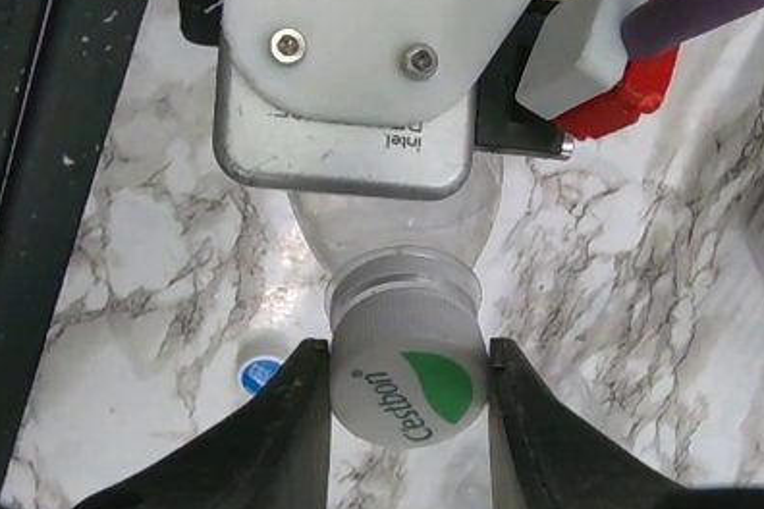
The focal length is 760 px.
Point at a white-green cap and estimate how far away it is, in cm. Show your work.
Location: (408, 378)
Edge pixels: (407, 247), (411, 446)
Span in the image = sqrt((411 - 407)^2 + (446 - 247)^2) = 199 px
Physical span ≈ 3.9 cm
Depth = focal length * physical span / span in the image = 760 * 3.9 / 199 = 14.9 cm
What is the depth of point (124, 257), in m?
0.372
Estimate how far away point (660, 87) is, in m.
0.105
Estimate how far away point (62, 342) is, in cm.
38.6
